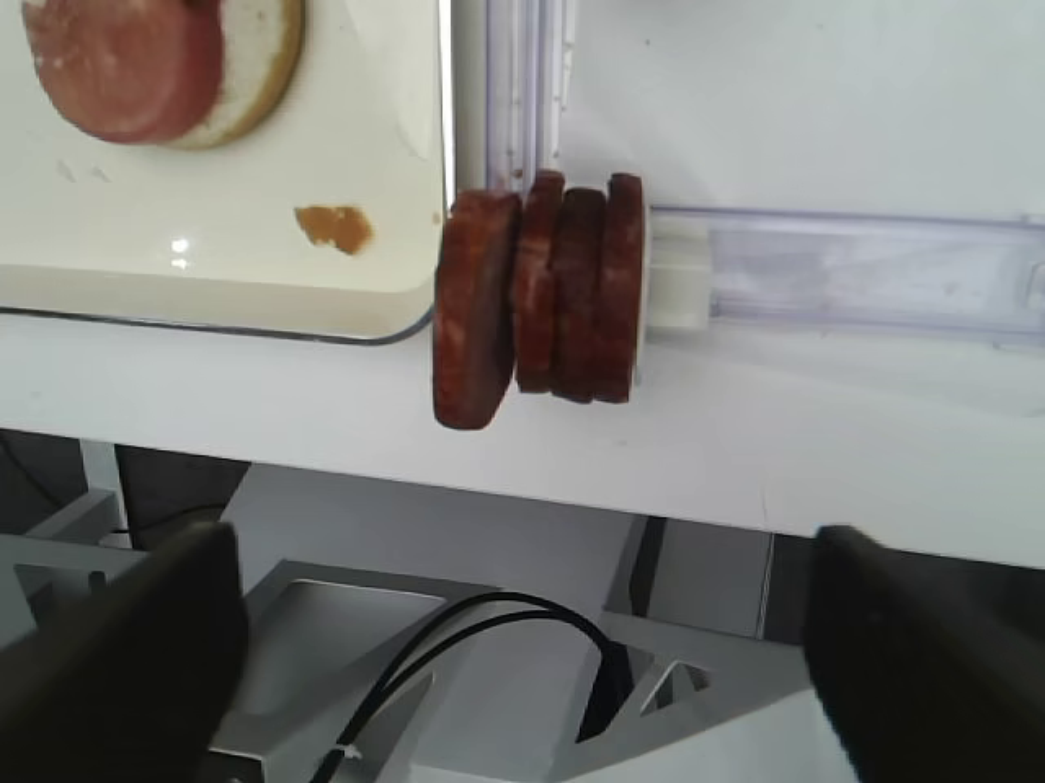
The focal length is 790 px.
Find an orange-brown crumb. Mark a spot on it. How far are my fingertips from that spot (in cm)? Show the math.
Where the fingertips would meet: at (525, 586), depth: about 11.9 cm
Orange-brown crumb: at (335, 227), depth: about 26.0 cm
Forward = object depth - fingertip depth = 26.0 - 11.9 = 14.1 cm
Right of the fingertips: about -6.2 cm
Down from the fingertips: about -7.8 cm
Total distance = sqrt(forward^2 + right^2 + down^2) = sqrt(14.1^2 + (-6.2)^2 + (-7.8)^2) = 17.3 cm
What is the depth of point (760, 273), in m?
0.24
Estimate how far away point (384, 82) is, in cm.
24.1
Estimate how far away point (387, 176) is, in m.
0.25
